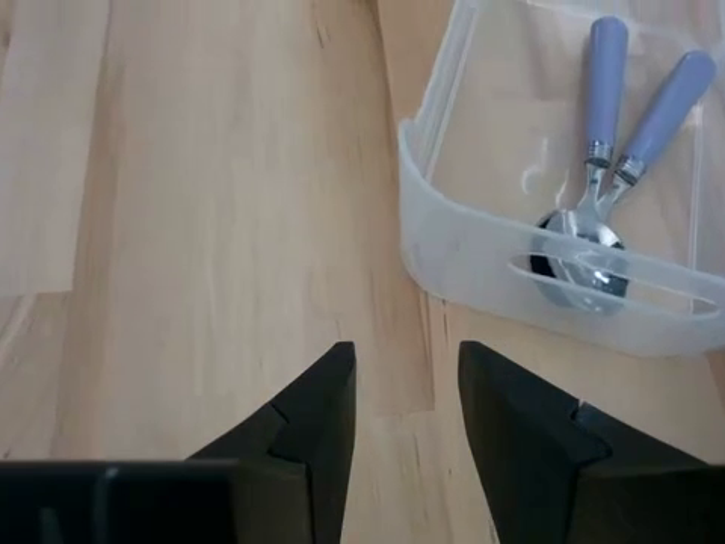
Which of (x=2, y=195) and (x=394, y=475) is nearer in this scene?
(x=394, y=475)

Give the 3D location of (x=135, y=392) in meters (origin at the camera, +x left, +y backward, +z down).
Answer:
(0.084, -0.182, 0.045)

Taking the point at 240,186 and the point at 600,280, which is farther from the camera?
the point at 240,186

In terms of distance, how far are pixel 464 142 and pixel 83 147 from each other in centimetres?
17.3

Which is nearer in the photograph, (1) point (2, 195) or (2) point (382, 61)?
(1) point (2, 195)

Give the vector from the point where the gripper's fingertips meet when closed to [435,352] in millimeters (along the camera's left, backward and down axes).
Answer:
(-17, -82, 12)

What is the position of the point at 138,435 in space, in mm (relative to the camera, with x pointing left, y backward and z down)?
(81, -177, 59)

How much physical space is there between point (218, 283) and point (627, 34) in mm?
231

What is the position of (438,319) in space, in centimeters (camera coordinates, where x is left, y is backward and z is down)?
(-3.1, -19.6, 1.9)

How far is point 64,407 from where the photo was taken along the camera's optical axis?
0.590 ft

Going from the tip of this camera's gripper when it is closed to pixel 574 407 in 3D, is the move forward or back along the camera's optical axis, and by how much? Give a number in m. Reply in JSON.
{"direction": "back", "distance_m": 0.035}

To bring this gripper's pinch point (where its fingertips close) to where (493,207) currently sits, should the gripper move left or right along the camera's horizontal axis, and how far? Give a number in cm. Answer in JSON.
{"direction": "right", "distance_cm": 4.6}

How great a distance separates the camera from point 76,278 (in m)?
0.198

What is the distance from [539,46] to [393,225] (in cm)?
13.1

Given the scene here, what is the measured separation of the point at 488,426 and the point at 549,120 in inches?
7.41

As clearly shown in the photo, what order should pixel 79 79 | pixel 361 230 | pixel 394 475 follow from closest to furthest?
pixel 394 475
pixel 361 230
pixel 79 79

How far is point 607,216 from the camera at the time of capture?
0.214 m

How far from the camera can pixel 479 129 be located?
230mm

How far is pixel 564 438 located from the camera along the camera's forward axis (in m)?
0.064

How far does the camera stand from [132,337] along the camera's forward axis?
0.623ft

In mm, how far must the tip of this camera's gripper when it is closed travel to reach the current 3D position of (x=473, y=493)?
91

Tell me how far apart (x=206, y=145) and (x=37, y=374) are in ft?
0.378

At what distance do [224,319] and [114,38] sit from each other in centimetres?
16.1

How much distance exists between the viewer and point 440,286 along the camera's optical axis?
193 millimetres

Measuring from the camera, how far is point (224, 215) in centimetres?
21.0

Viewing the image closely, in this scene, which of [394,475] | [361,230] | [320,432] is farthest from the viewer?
[361,230]

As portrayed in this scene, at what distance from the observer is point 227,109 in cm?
23.1
